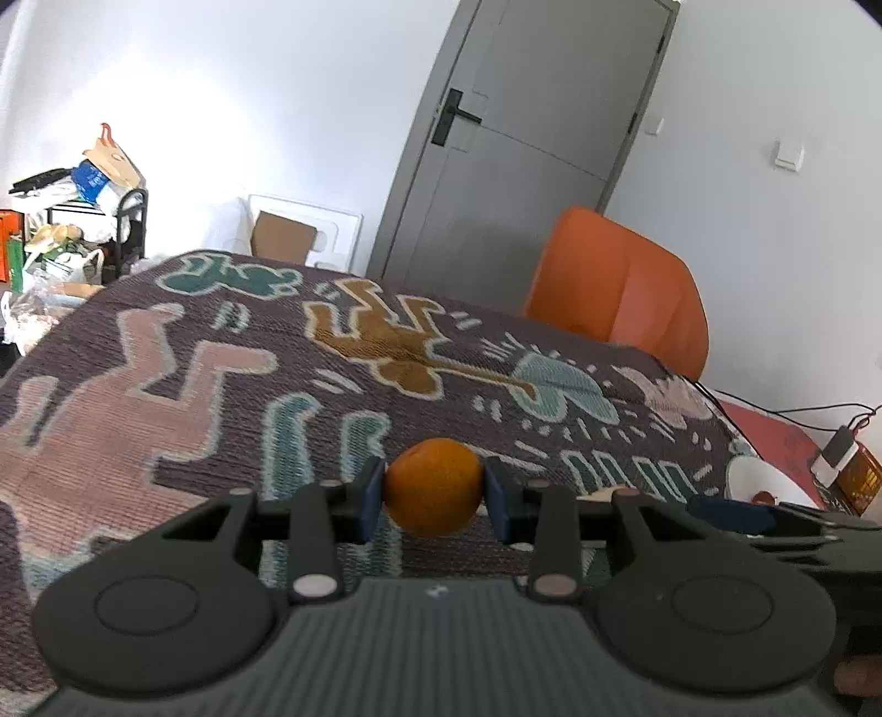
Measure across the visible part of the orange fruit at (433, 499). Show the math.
Actual span: about 3.3 cm
Endpoints: (433, 438), (433, 537)
Apparent span = 537 - 438 = 99 px
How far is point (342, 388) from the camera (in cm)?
25.2
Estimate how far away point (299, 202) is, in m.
1.42
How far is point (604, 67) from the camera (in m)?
1.24
